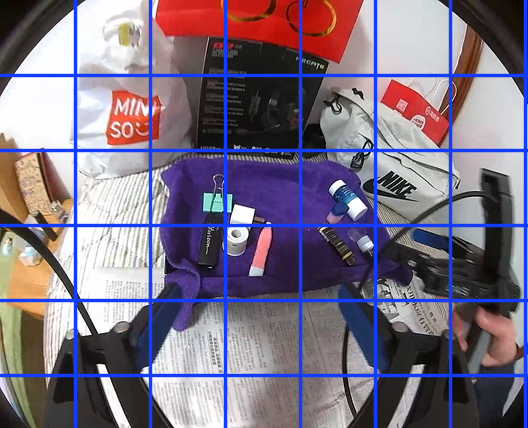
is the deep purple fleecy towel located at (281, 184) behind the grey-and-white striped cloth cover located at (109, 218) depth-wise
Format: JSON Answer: {"value": true}
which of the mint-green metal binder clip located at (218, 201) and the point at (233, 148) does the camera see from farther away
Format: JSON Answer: {"value": "point at (233, 148)"}
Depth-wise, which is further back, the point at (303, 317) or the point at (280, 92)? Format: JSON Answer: {"value": "point at (280, 92)"}
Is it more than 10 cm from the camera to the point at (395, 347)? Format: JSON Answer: {"value": false}
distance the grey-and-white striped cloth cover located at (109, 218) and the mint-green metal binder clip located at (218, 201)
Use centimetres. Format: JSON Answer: {"value_cm": 17.6}
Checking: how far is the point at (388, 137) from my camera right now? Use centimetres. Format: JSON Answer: {"value_cm": 32.6}
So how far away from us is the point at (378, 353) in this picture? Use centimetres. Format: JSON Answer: {"value_cm": 6.1}
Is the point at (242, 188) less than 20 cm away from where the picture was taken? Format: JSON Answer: {"value": false}
